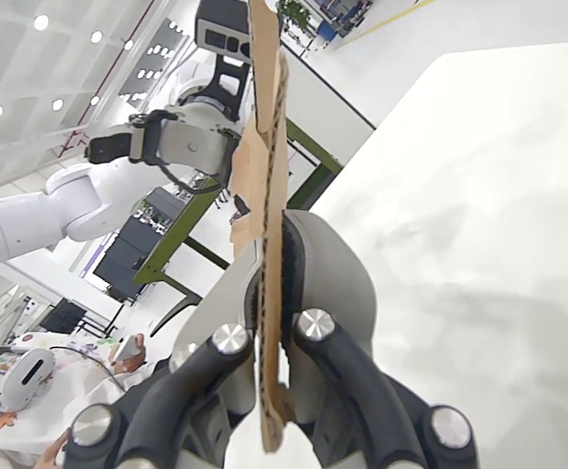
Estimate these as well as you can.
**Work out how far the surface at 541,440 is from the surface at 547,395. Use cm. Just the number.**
2.5

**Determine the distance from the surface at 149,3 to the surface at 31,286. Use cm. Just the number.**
469.7

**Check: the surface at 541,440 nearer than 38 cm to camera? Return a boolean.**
True

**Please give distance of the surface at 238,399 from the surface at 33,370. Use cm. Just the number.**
99.3

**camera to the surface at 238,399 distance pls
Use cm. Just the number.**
8.4

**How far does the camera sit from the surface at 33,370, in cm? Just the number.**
84.1

